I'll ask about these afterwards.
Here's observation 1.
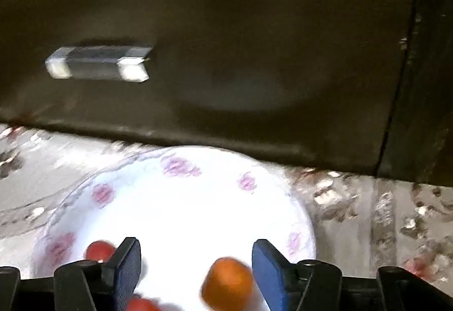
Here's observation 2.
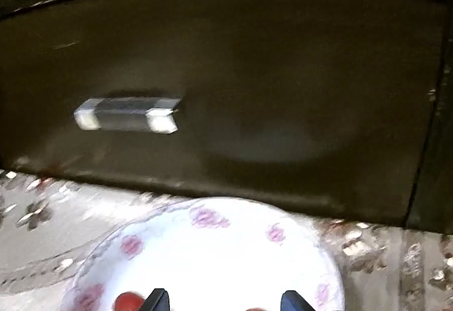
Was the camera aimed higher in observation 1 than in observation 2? No
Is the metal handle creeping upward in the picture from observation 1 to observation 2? No
